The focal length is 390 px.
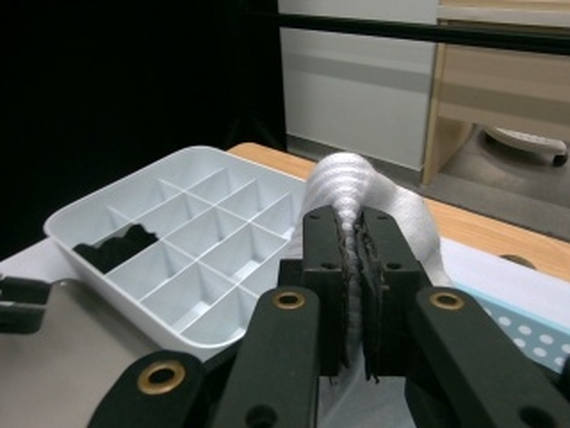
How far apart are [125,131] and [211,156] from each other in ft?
2.536

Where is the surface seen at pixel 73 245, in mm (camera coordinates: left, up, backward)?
(256, -38, -489)

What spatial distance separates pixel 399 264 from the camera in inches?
3.06

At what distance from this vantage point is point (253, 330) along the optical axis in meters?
0.063

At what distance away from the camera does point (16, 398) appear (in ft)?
1.201

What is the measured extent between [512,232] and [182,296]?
1.401ft

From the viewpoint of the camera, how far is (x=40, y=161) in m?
1.060

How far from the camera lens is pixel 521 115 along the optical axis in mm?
1306

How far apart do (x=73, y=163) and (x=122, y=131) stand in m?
0.171

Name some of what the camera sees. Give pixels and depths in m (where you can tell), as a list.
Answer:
- divided box (159,241): 0.443 m
- sock (355,182)

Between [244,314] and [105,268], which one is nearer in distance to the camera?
[244,314]

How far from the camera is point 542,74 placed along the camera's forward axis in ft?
3.955

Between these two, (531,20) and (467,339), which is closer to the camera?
(467,339)

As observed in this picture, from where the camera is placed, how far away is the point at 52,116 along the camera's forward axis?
3.438 ft

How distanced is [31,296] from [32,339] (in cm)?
6.0

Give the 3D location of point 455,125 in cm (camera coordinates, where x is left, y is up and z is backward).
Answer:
(-77.3, 40.0, -170.3)

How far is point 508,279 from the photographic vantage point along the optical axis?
417 mm

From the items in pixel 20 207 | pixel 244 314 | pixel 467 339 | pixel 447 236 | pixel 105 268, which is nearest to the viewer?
pixel 467 339
